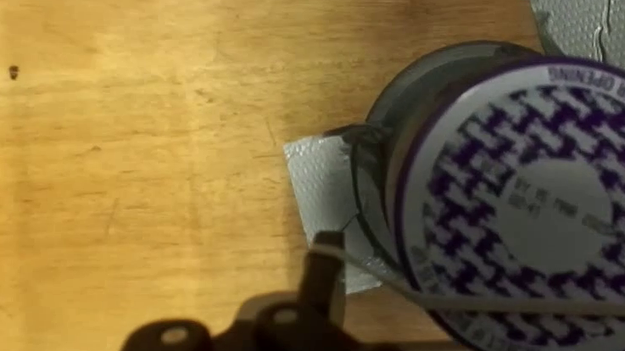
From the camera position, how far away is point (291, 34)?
0.265 meters

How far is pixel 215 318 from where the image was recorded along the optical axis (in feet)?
0.922

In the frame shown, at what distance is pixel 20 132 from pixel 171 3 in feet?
0.284

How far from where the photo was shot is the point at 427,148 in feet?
0.413

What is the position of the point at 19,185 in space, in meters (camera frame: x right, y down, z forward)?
(-0.126, 0.004, 0.290)

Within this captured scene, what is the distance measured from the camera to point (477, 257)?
0.417ft

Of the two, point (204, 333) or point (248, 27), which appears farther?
point (248, 27)

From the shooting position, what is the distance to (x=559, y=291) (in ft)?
0.409

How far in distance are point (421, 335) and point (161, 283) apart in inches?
4.57

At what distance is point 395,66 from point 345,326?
11.5 cm

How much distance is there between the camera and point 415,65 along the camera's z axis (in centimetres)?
25.4

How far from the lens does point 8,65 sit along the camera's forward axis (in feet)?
0.937

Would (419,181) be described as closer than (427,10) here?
Yes

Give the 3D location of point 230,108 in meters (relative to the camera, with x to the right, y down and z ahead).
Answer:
(-0.034, -0.028, 0.272)

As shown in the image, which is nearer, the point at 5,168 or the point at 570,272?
the point at 570,272

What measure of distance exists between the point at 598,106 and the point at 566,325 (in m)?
0.046

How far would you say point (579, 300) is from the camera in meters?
0.124
